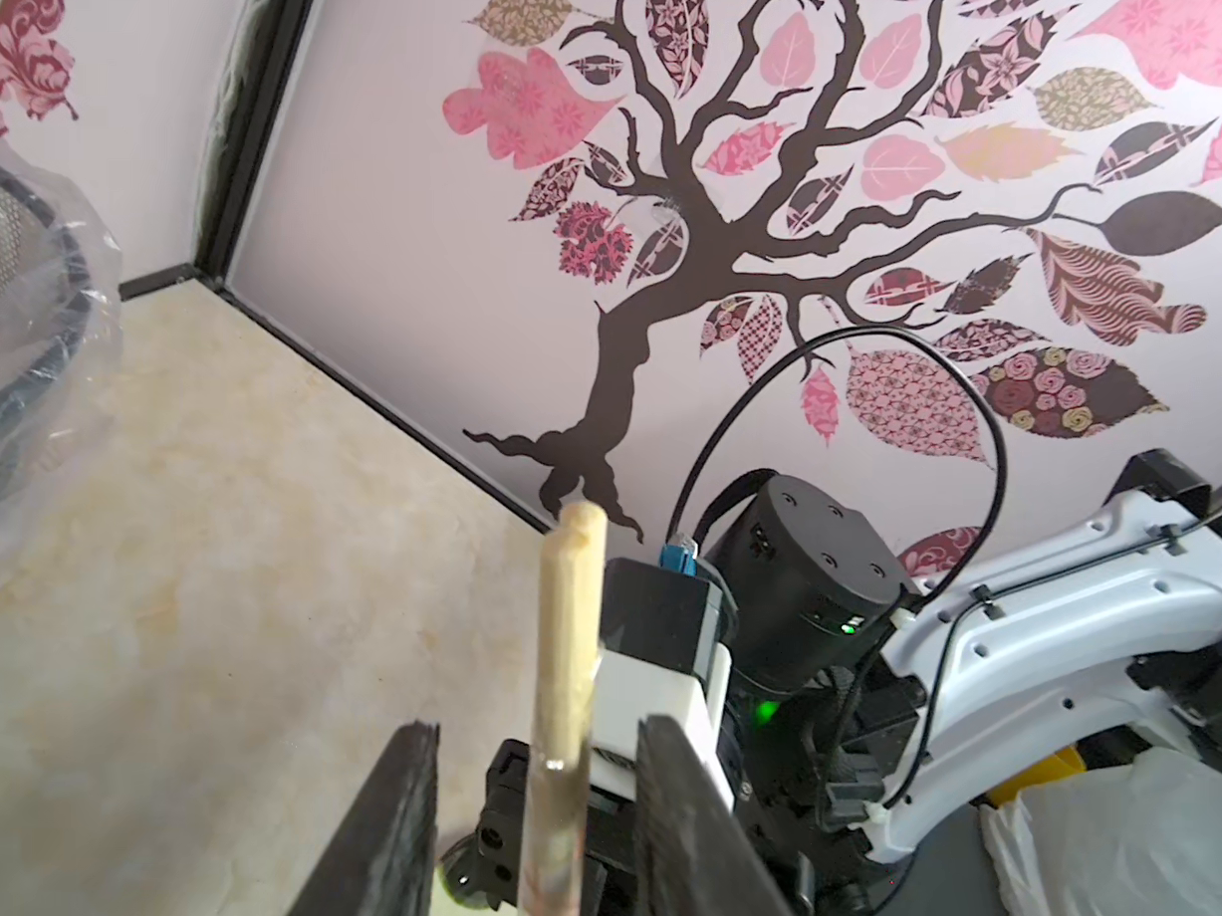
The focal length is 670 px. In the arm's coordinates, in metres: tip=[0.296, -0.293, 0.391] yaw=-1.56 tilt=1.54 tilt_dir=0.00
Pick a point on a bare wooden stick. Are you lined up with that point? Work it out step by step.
Bare wooden stick: at (571, 595)
Going straight down, the gripper lands at: (529, 759)
Error right in the picture ≈ -0.006 m (as if seen from straight overhead; perspective puts the point's pixel right of the landing spot)
Error up in the picture ≈ 0.006 m
Picture right, in the arm's axes = (cos(yaw), sin(yaw)) = (cos(-1.56), sin(-1.56)) = (0.011, -1.000)
Picture up, in the arm's axes = (-sin(yaw), cos(yaw)) = (1.000, 0.011)
Move = error right × picture right + error up × picture up = -0.006 × (0.011, -1.000) + 0.006 × (1.000, 0.011) = (0.006, 0.006) m
Target = tip + move = (0.296, -0.293) + (0.006, 0.006) = (0.302, -0.287) m
Length of the move = √(0.006² + 0.006²) = 0.008 m
Lined up (within 0.02 m)? 0.008 < 0.02, so yes
